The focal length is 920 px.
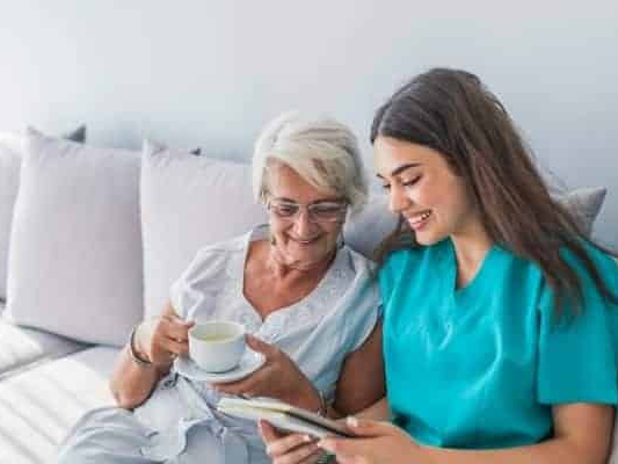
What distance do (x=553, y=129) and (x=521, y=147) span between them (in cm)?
51

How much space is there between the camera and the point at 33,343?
91.8 inches

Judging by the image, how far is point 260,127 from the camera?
2.37m

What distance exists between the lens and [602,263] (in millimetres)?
1406

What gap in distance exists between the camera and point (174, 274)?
2.05 meters

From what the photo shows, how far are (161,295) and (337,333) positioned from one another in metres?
0.58

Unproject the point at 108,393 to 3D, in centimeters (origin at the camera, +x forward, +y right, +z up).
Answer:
(203, -45, -36)

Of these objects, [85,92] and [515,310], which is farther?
[85,92]

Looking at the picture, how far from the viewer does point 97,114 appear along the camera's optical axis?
2.75m

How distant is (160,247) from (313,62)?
0.57 metres

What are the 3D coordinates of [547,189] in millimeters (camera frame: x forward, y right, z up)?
(1450, 370, 66)

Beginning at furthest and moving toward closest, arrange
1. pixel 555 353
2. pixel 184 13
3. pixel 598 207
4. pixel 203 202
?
1. pixel 184 13
2. pixel 203 202
3. pixel 598 207
4. pixel 555 353

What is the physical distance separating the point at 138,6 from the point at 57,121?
55 cm

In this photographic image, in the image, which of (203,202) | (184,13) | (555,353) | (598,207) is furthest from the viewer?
(184,13)

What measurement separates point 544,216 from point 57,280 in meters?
1.36

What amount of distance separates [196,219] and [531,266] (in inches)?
33.8

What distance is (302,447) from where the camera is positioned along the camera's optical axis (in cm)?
142

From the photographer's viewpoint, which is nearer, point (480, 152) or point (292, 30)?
point (480, 152)

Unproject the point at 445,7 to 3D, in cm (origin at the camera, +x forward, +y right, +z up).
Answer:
(196, 29, 47)

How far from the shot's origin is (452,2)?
194 centimetres

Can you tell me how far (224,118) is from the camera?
2.44 m

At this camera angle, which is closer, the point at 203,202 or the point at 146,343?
the point at 146,343

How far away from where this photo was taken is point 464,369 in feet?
4.73
